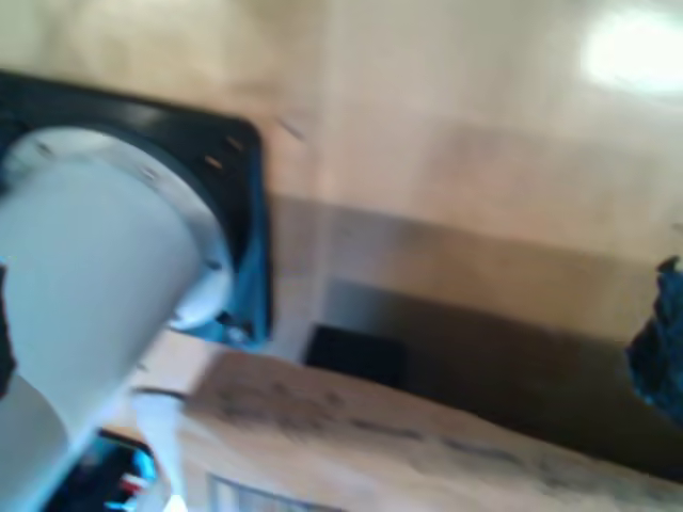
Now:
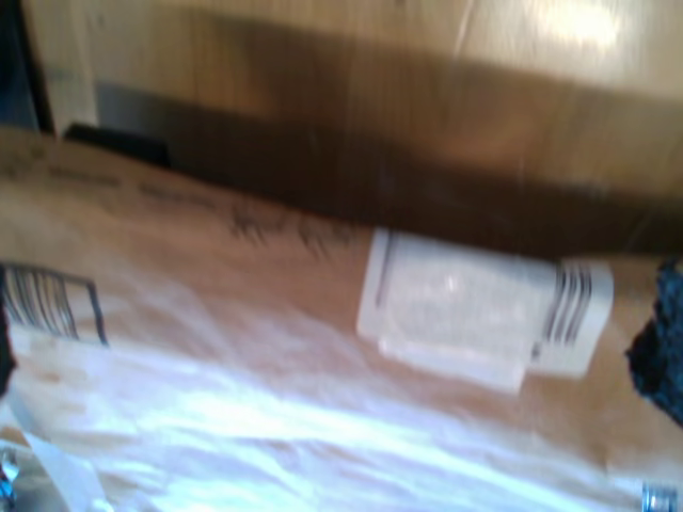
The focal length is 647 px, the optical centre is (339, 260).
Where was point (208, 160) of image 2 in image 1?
[434, 344]
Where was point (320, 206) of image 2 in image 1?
[552, 389]
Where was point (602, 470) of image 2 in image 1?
out of view
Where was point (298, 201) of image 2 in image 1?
[527, 383]
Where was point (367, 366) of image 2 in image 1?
out of view
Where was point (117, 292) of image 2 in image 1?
out of view
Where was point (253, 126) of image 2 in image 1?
[491, 321]
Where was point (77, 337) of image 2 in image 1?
out of view
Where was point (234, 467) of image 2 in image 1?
out of view
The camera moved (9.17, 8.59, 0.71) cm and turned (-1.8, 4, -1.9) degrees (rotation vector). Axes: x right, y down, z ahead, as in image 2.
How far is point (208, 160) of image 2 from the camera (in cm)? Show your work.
Match in image 1: (434, 344)
Lens distortion: small
With the camera's turn undone = (434, 344) rotated by (1.8, -4, 1.9) degrees = (386, 325)
Parallax in x = 386 - 208 = 178 px
Pixels from centre = 386 - 339 = 47 px
Depth = (focal length * move right - pixels from centre * move ahead) / parallax = (647 * 9.17 - 47 * 0.71) / 178 = (5932.99 - 33.37) / 178 = 5899.62 / 178 = 33.1 cm
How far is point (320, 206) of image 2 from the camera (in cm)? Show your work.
Match in image 1: (552, 389)
Lens distortion: small
With the camera's turn undone = (552, 389) rotated by (1.8, -4, 1.9) degrees = (498, 372)
Parallax in x = 498 - 320 = 178 px
Pixels from centre = 498 - 339 = 159 px
Depth = (focal length * move right - pixels from centre * move ahead) / parallax = (647 * 9.17 - 159 * 0.71) / 178 = (5932.99 - 112.89) / 178 = 5820.1 / 178 = 32.7 cm
